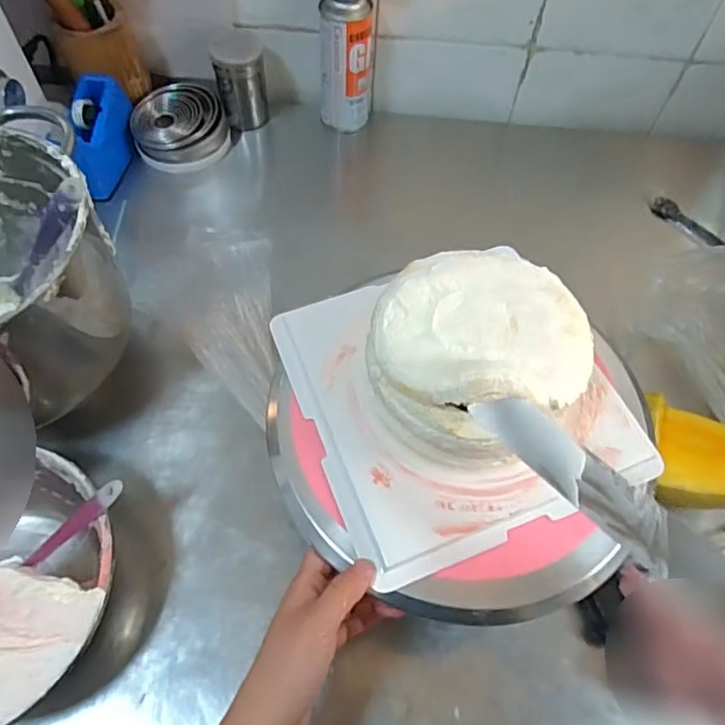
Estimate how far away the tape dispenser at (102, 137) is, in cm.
74.3
